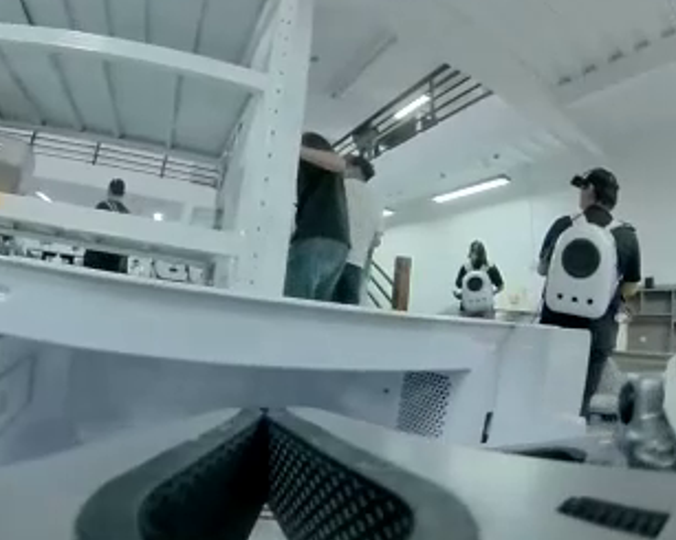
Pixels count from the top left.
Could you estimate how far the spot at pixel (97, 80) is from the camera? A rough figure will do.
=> Approximately 67 centimetres
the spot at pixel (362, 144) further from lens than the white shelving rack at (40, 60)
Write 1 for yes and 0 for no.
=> 1
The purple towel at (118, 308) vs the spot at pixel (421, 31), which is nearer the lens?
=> There isn't a purple towel in this view.
